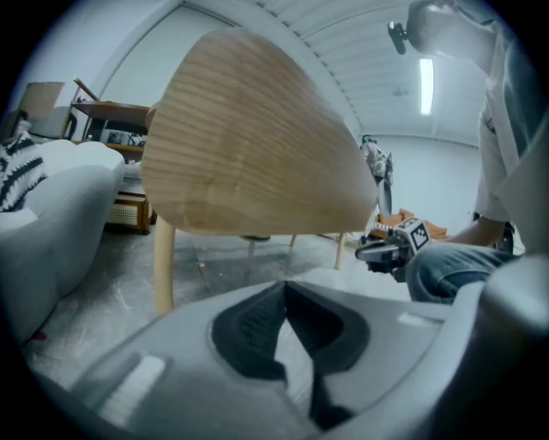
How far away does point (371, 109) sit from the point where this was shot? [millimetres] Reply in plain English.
The distance from the camera to point (371, 109) is 2030 millimetres.
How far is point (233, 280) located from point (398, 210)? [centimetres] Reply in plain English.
The 3D distance between point (233, 280) and point (398, 210) comes to 345.0 centimetres.
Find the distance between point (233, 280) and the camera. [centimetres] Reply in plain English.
Along the camera's viewing axis, point (233, 280) is 44.0 centimetres out.
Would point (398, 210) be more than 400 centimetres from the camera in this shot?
No
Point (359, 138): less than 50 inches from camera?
No
